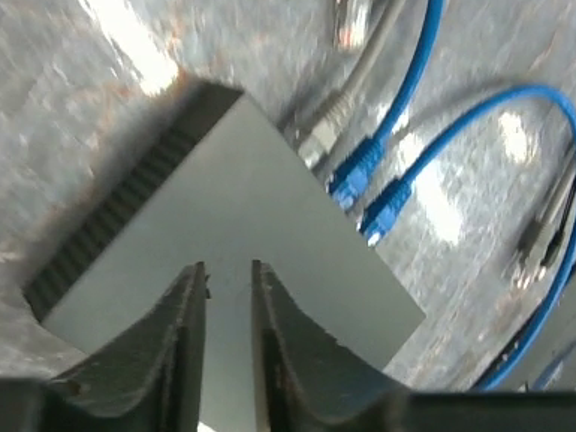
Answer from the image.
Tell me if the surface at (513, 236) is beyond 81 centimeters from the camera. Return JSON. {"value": false}
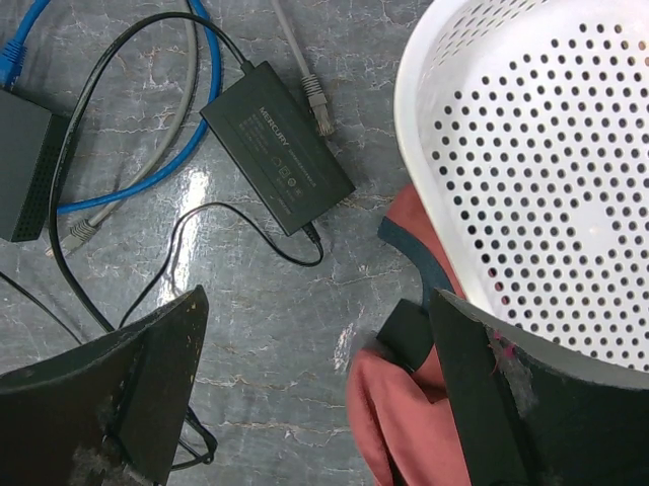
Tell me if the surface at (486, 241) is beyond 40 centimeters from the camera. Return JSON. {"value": false}
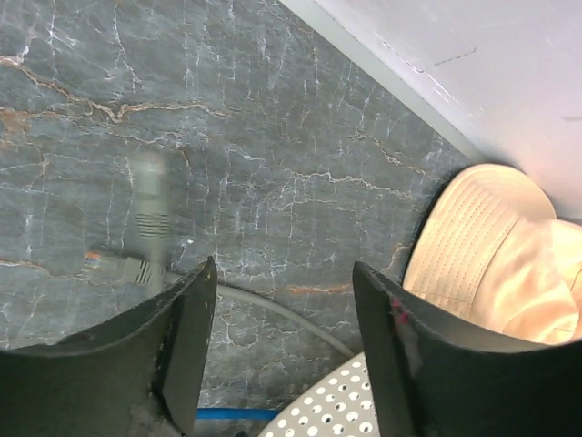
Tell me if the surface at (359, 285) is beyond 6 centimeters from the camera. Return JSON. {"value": true}
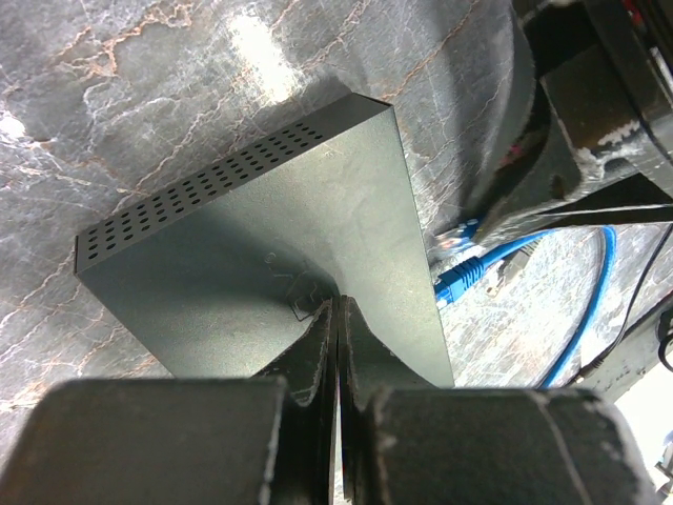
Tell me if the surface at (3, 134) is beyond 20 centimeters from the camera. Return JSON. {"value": false}
